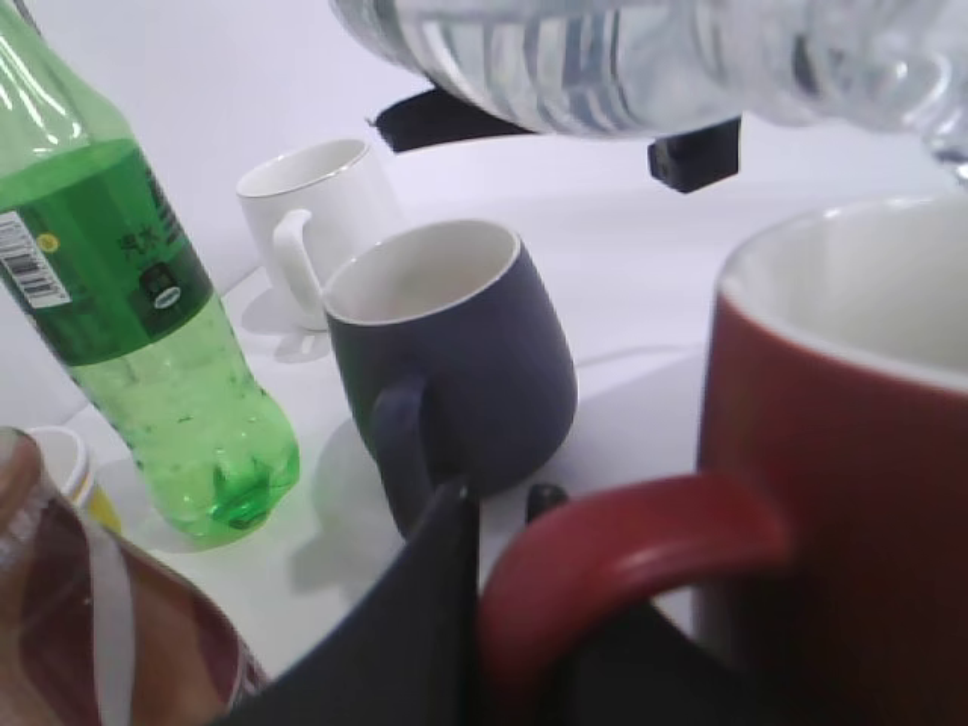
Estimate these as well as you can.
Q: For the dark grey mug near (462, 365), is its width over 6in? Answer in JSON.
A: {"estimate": false}
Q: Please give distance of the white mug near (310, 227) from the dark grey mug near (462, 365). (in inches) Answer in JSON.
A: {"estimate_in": 7.5}
